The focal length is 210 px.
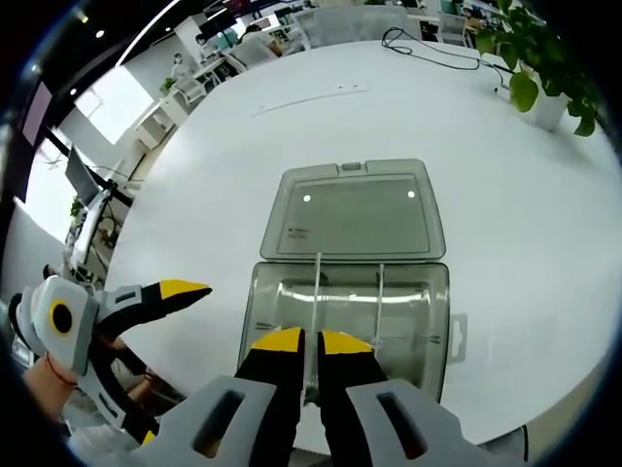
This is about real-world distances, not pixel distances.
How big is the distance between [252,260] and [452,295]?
22.0 centimetres

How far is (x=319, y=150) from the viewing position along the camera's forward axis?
0.931 ft

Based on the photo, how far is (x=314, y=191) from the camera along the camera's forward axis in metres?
0.221

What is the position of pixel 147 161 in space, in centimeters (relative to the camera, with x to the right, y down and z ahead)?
(-339.3, -157.4, 302.6)

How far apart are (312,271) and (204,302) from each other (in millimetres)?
159

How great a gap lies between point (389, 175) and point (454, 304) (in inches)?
5.76

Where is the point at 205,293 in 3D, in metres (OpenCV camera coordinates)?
(-0.094, 0.049, 0.161)

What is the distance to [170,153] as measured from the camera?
0.530 m

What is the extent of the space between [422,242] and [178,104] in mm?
3902

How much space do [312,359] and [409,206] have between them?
168 millimetres

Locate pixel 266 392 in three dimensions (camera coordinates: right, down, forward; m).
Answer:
(-0.015, 0.053, 0.055)

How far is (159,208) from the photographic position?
0.383 metres

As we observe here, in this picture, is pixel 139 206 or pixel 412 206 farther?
pixel 139 206

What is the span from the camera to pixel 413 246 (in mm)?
159

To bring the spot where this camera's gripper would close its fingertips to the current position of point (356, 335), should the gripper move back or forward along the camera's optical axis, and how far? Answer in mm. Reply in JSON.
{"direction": "forward", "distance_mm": 42}

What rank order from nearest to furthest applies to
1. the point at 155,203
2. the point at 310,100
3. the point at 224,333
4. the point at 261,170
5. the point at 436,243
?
the point at 436,243
the point at 224,333
the point at 261,170
the point at 310,100
the point at 155,203

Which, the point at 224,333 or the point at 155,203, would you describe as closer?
the point at 224,333

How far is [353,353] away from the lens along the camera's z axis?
0.268ft

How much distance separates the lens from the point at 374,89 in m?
0.326

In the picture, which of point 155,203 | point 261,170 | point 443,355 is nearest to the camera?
point 443,355

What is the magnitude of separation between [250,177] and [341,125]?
0.169 meters

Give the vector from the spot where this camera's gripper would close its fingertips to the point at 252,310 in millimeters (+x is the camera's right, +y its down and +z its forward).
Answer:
(-55, 0, 37)

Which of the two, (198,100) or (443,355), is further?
(198,100)

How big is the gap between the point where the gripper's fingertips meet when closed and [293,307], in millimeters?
75

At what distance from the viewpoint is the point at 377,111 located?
289 mm

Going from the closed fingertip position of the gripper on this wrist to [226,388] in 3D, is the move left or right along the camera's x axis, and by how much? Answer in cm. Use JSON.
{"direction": "left", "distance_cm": 3.3}

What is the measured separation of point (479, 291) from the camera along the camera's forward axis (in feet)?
0.470
